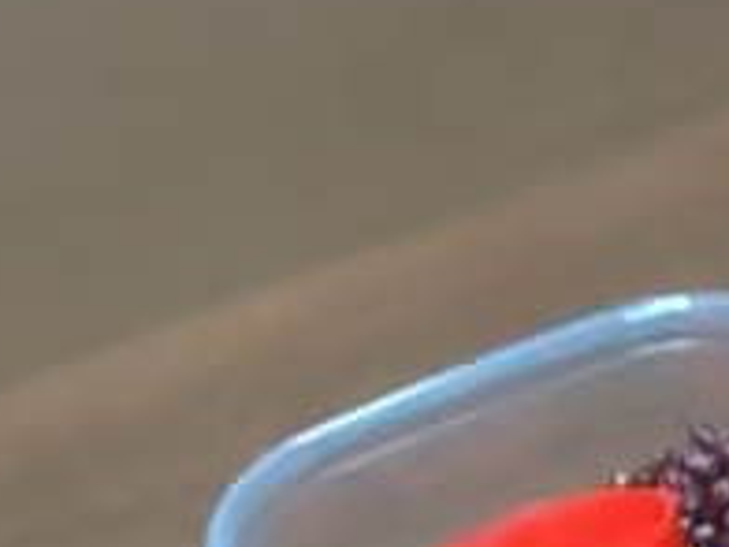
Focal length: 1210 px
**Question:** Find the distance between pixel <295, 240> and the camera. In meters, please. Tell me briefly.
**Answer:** The estimated depth of pixel <295, 240> from the camera is 0.605 meters.

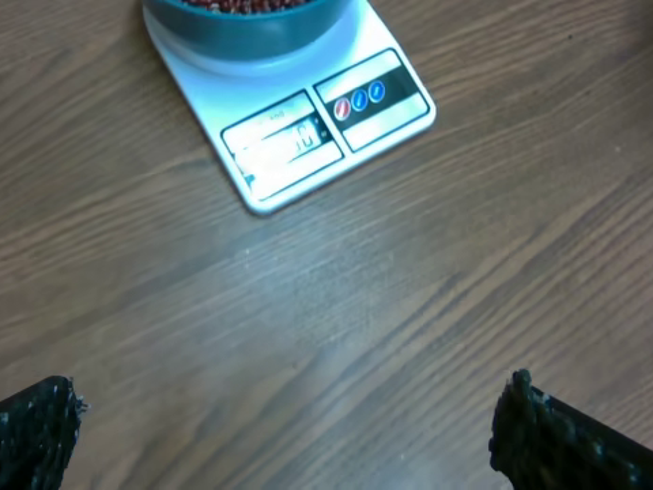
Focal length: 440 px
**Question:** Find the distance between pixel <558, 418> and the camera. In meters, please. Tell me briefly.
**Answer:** The estimated depth of pixel <558, 418> from the camera is 0.081 meters.

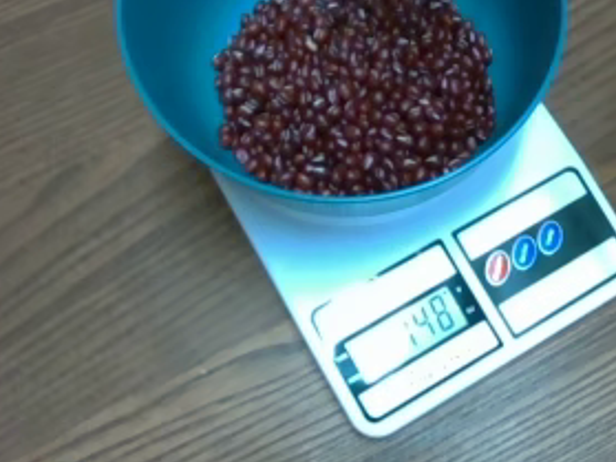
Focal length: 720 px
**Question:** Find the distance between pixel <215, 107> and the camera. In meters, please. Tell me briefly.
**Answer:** The estimated depth of pixel <215, 107> from the camera is 0.325 meters.

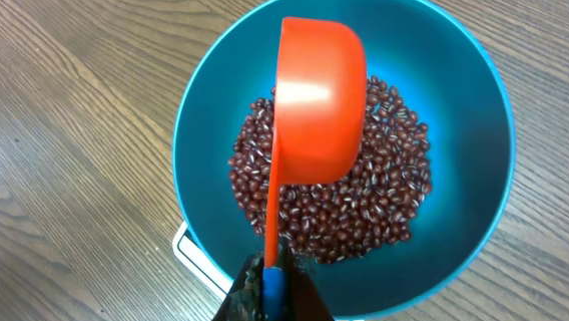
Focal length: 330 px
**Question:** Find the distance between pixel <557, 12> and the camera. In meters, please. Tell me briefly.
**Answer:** The estimated depth of pixel <557, 12> from the camera is 0.229 meters.

